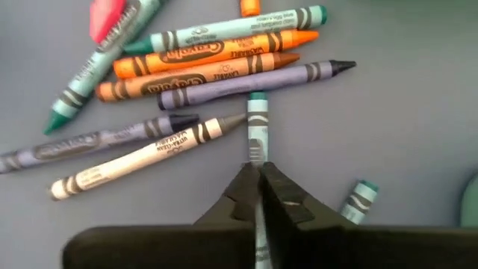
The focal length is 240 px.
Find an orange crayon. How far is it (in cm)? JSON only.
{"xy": [219, 51], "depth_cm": 10.6}
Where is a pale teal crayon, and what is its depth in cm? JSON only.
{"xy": [306, 18], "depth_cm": 10.9}
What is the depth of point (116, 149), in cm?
11.3
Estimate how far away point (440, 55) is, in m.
0.117
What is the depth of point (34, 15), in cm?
11.2
